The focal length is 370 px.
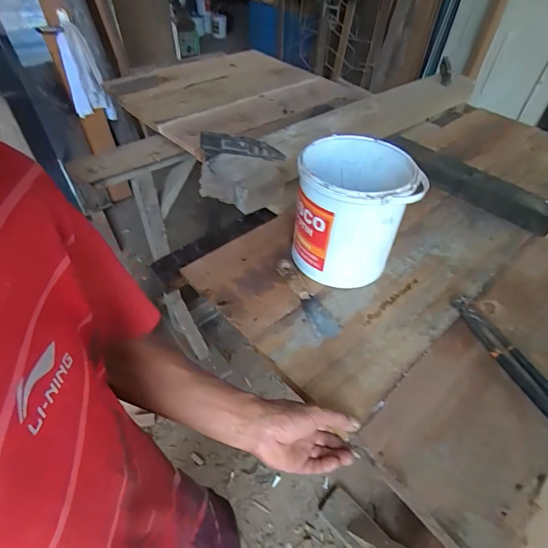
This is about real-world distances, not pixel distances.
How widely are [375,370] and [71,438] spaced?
0.413 meters

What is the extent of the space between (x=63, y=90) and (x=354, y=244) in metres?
1.997

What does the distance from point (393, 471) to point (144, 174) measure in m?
0.992

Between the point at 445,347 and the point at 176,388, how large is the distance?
399 millimetres

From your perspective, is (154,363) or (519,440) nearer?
(154,363)

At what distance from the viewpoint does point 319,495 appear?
3.992 feet

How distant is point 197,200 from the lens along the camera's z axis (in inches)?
58.37

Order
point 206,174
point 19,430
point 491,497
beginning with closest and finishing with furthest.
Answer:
point 19,430, point 491,497, point 206,174

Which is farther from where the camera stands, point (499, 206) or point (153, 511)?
point (499, 206)

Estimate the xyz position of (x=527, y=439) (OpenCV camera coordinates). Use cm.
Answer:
(32.7, 21.3, 47.6)

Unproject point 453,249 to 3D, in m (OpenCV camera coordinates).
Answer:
(0.357, -0.048, 0.734)

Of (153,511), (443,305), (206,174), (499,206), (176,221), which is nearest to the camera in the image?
(153,511)

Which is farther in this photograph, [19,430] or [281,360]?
[281,360]

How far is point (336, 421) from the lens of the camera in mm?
448

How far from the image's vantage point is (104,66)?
2.064 metres

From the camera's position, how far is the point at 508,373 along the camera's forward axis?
0.542m

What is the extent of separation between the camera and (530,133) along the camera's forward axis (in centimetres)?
106.3

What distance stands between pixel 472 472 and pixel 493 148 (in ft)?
3.044

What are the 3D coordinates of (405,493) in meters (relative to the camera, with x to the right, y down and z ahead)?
(0.153, 0.255, 0.428)

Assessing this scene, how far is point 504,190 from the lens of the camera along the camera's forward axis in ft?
2.605

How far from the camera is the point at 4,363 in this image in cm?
18.5

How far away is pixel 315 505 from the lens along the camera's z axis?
119.6 centimetres

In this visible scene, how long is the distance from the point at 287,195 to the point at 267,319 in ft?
0.930
